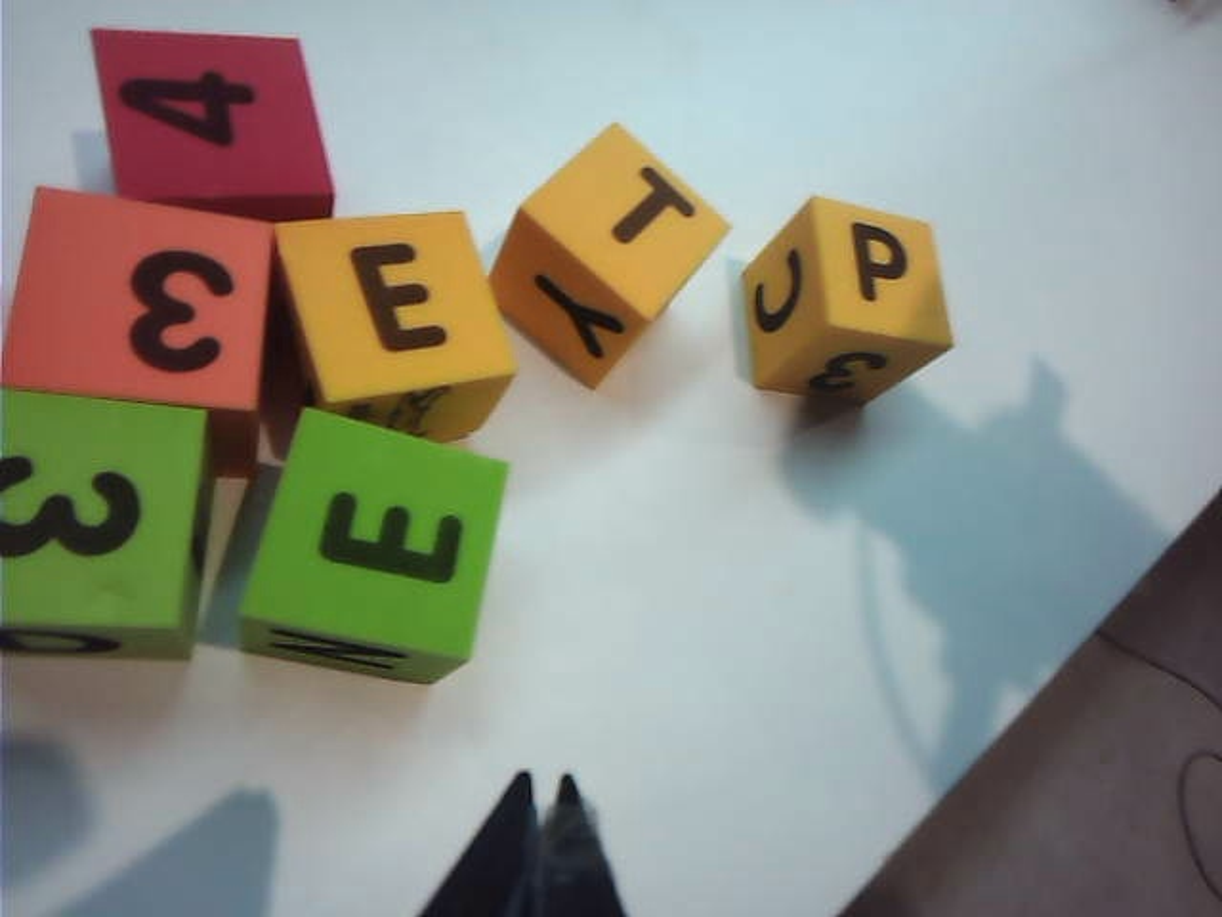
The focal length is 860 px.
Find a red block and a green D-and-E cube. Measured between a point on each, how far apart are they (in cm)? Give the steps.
Red block: at (210, 113), depth: about 22.0 cm
Green D-and-E cube: at (375, 549), depth: about 20.0 cm
Gap across the image: about 11.8 cm
Depth gap = 22.0 - 20.0 = 2.0 cm
Distance = sqrt(gap across the image^2 + depth gap^2) = sqrt(11.8^2 + 2.0^2) = 12.0 cm
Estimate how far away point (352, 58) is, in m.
0.304
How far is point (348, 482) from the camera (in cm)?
20.2
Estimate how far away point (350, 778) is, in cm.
22.6
